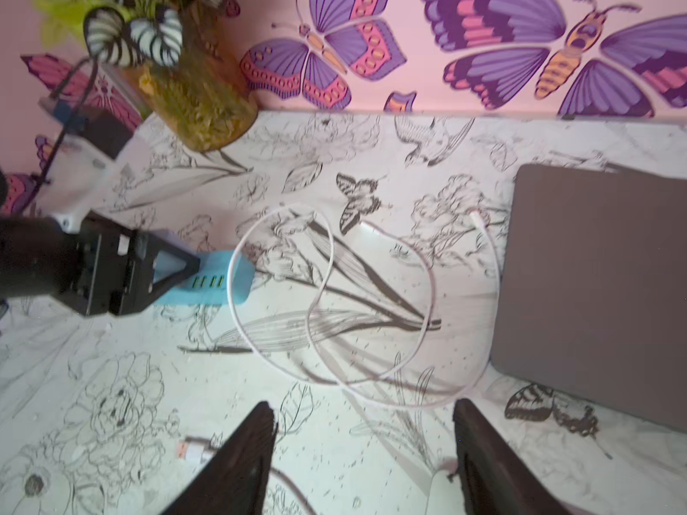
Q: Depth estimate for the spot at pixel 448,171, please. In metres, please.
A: 0.347 m.
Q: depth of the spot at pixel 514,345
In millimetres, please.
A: Estimated at 226 mm.
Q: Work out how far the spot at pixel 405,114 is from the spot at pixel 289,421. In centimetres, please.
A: roughly 40.0 cm
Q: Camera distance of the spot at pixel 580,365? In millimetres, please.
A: Its depth is about 206 mm.
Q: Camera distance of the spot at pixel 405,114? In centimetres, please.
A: Roughly 42.8 cm from the viewpoint.
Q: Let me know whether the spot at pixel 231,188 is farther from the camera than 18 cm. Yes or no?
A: yes
